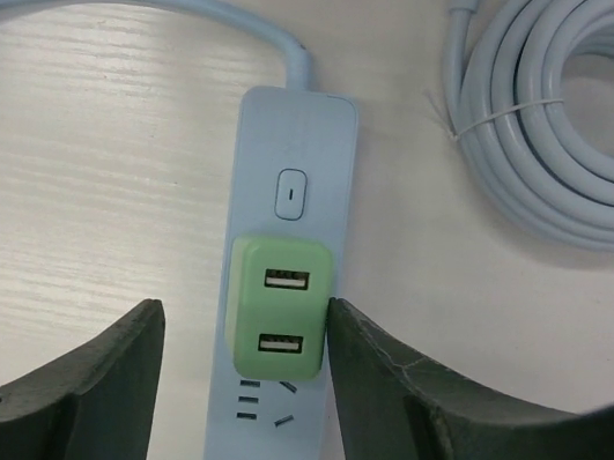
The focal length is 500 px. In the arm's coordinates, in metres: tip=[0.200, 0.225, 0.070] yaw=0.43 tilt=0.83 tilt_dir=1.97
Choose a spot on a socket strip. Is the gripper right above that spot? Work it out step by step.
Socket strip: pixel (296, 146)
Going straight down, the gripper lands at: (242, 307)
Gap right in the image ~ 0.021 m
Gap up in the image ~ 0.052 m
Image right, in the arm's axes = (cos(yaw), sin(yaw)) = (cos(0.43), sin(0.43)) = (0.909, 0.417)
Image up, in the arm's axes = (-sin(yaw), cos(yaw)) = (-0.417, 0.909)
Move = gap right * image right + gap up * image up = 0.021 * (0.909, 0.417) + 0.052 * (-0.417, 0.909) = (-0.003, 0.056) m
Goal = tip + move = (0.200, 0.225) + (-0.003, 0.056) = (0.197, 0.281) m
Length of the move = sqrt((-0.003)**2 + 0.056**2) = 0.056 m
Lined up (within 0.02 m)? 0.056 >= 0.02, so no
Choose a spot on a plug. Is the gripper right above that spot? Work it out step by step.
Plug: pixel (276, 308)
Going straight down, the gripper lands at: (242, 307)
Gap right in the image ~ 0.009 m
Gap up in the image ~ 0.001 m
Image right, in the arm's axes = (cos(yaw), sin(yaw)) = (cos(0.43), sin(0.43)) = (0.909, 0.417)
Image up, in the arm's axes = (-sin(yaw), cos(yaw)) = (-0.417, 0.909)
Move = gap right * image right + gap up * image up = 0.009 * (0.909, 0.417) + 0.001 * (-0.417, 0.909) = (0.008, 0.005) m
Goal = tip + move = (0.200, 0.225) + (0.008, 0.005) = (0.208, 0.230) m
Length of the move = sqrt(0.008**2 + 0.005**2) = 0.009 m
Lined up (within 0.02 m)? 0.009 < 0.02, so yes
